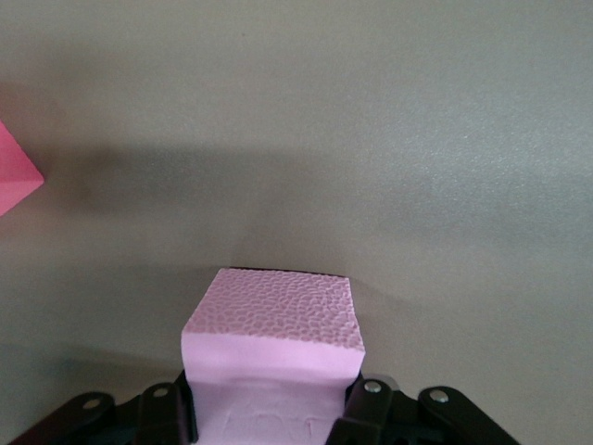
What's the distance from my viewpoint to the pale pink cube near (271, 357)? A rough figure will do. Tell me briefly.
Depth: 12cm.

Which is nearer to the camera, would you say: the point at (80, 286) or the point at (318, 31)? Answer in a sentence.
The point at (318, 31) is nearer the lens.

depth from camera for the point at (384, 53)
A rough figure will do. Answer in a sentence.
It's 15cm away.

Is distance camera to the point at (400, 246) smaller than 40cm?
Yes.

how far away is the point at (384, 53) from the pale pink cube near (271, 357)
A rough figure will do. Answer in a sentence.
It's about 13cm.

